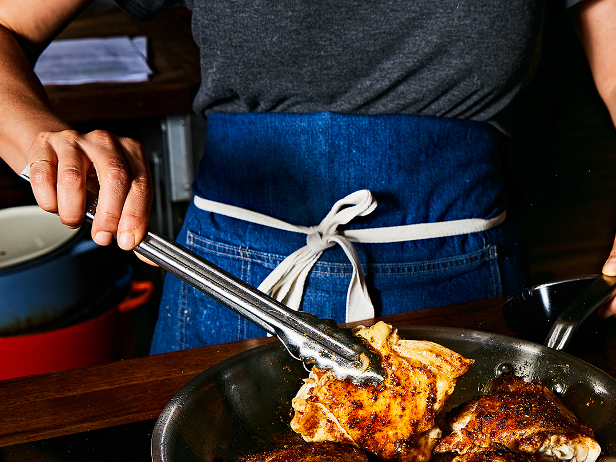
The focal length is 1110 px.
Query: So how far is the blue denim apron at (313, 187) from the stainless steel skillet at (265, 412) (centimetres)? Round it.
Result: They're about 29 cm apart.
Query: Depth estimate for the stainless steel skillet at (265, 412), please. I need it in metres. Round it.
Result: I'd estimate 0.76 m.
